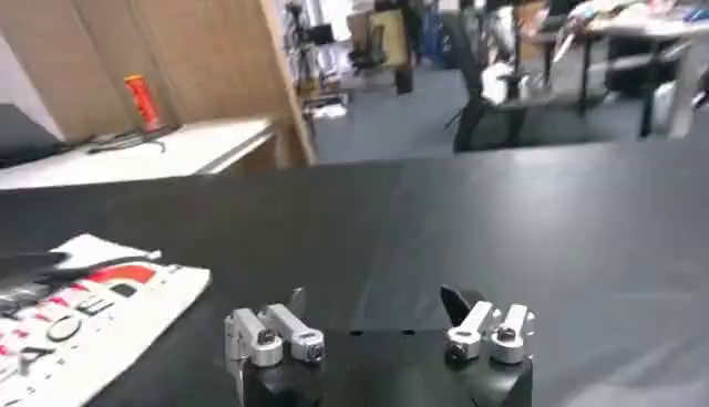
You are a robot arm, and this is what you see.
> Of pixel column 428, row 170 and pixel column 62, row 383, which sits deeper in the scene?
Pixel column 428, row 170
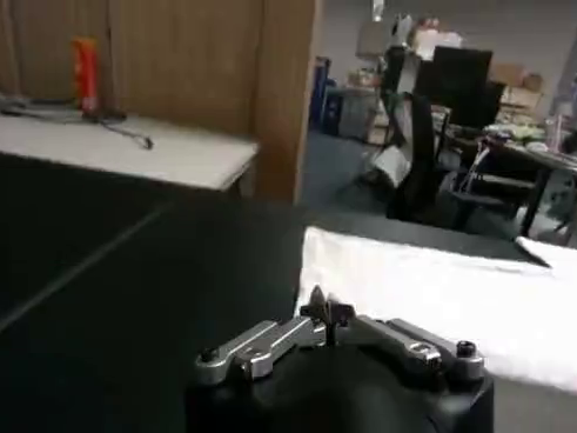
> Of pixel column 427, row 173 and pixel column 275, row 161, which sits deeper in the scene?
Pixel column 427, row 173
